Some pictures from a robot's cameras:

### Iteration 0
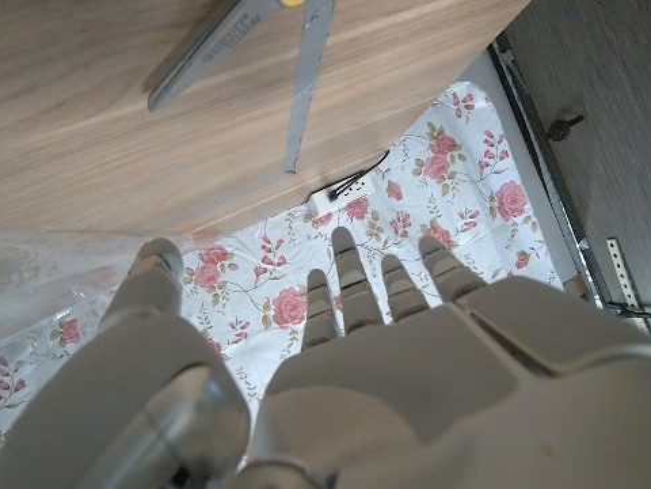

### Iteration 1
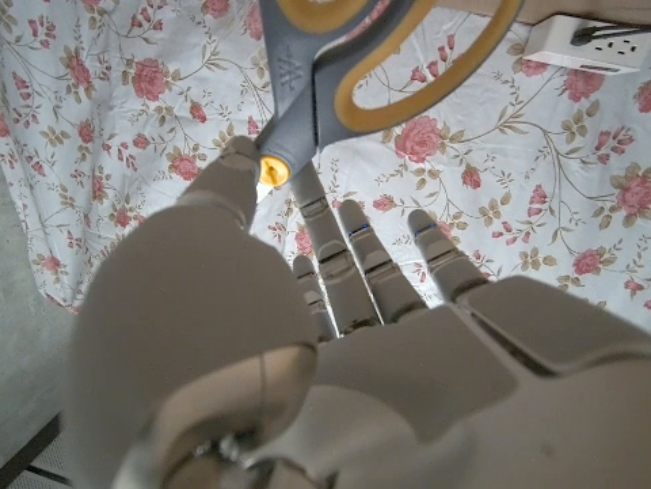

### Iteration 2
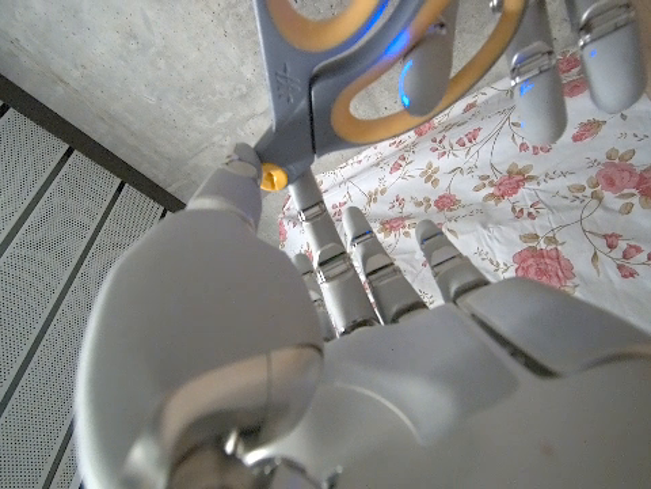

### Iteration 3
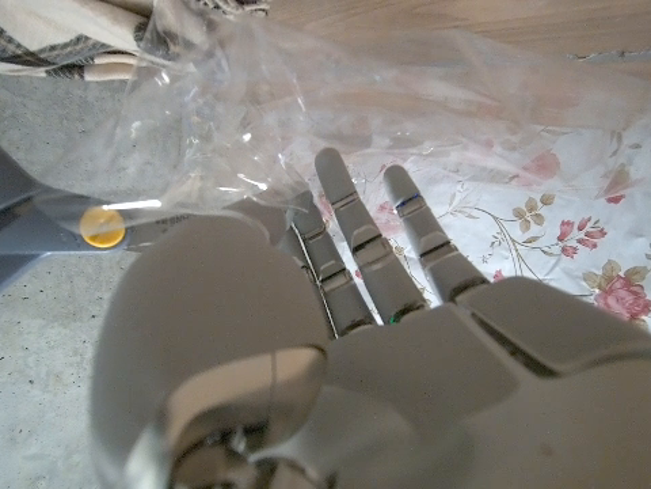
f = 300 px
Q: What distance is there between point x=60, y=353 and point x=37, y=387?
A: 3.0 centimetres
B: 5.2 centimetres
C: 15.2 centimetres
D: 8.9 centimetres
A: D: 8.9 centimetres
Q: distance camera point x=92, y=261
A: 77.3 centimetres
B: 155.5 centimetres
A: A: 77.3 centimetres
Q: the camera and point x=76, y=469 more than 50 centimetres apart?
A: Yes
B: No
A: A: Yes
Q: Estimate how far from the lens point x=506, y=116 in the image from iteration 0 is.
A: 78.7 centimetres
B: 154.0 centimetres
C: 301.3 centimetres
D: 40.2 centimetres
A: B: 154.0 centimetres
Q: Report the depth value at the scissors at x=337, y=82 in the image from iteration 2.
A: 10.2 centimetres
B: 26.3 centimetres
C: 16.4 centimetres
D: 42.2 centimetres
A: A: 10.2 centimetres
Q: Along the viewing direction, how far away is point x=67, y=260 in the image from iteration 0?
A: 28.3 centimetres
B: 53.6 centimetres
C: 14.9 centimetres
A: A: 28.3 centimetres
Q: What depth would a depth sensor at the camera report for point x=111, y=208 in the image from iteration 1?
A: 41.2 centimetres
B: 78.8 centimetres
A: B: 78.8 centimetres
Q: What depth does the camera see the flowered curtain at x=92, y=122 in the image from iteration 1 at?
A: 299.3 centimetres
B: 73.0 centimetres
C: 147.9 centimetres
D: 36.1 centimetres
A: B: 73.0 centimetres
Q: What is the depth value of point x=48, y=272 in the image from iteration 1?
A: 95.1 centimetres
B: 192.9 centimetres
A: A: 95.1 centimetres
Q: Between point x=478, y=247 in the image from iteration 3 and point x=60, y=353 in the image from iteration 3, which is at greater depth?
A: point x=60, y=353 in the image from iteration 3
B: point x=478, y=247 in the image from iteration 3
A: A: point x=60, y=353 in the image from iteration 3
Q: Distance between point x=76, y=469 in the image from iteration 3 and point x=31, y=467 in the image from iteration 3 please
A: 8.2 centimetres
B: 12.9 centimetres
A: B: 12.9 centimetres
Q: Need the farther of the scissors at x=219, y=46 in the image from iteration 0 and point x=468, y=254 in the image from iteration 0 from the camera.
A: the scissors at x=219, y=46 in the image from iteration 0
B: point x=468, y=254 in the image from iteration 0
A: B: point x=468, y=254 in the image from iteration 0
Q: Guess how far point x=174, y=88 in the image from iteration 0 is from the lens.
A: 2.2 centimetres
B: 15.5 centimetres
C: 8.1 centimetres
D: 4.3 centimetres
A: B: 15.5 centimetres
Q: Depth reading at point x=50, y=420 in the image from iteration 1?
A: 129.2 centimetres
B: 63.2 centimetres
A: A: 129.2 centimetres
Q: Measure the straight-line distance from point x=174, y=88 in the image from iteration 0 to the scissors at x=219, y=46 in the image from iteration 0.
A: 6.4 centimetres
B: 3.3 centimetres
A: B: 3.3 centimetres
